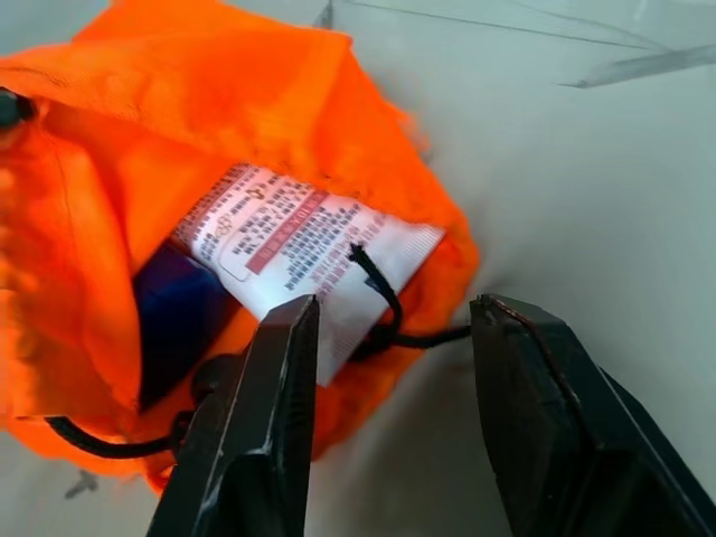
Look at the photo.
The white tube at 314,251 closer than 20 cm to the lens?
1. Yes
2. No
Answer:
1.
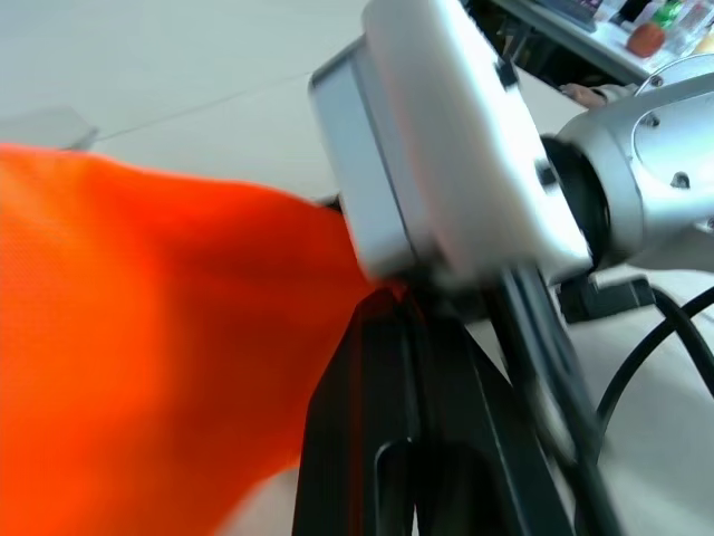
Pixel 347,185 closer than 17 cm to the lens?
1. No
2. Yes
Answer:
2.
